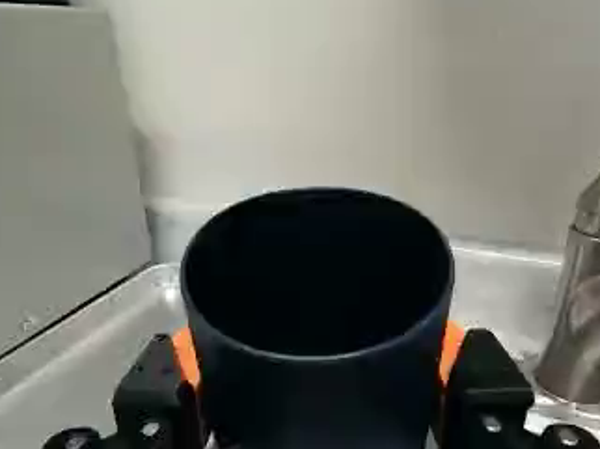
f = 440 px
**Question:** What depth does the camera see the point at (177, 436) at? Use cm.
**Answer:** 12.5

**Question:** How far from the camera would you say the point at (502, 12) is? Use cm.
**Answer:** 39.1

**Question:** Taking the point at (569, 289) as the reference, how far behind it is the point at (584, 140) in depth? Use cm.
**Answer:** 5.7

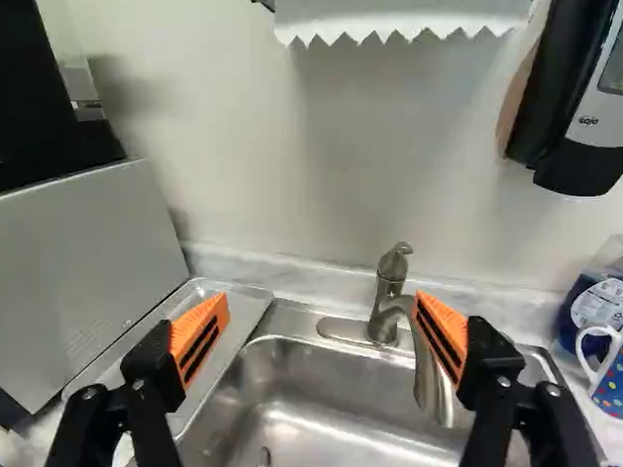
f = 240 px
**Question:** What depth does the camera see the point at (293, 359) at? Use cm.
**Answer:** 47.9

**Question:** How far from the camera would you say the point at (433, 346) is? Use cm.
**Answer:** 14.5

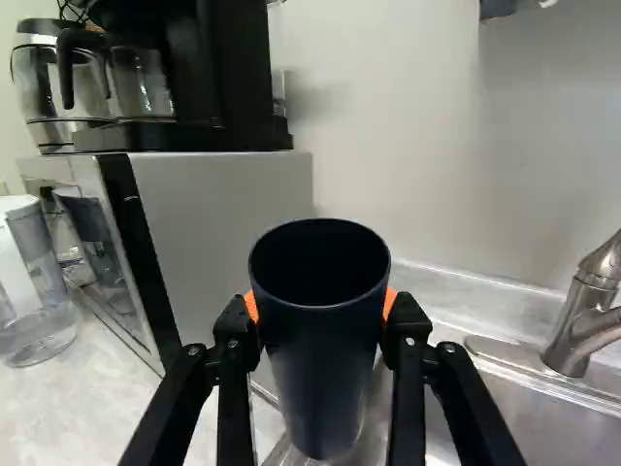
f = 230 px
**Question:** What depth does the camera see the point at (287, 103) at? Use cm.
**Answer:** 56.9

**Question:** How far from the camera would you say the point at (179, 399) is? Use cm.
**Answer:** 9.7

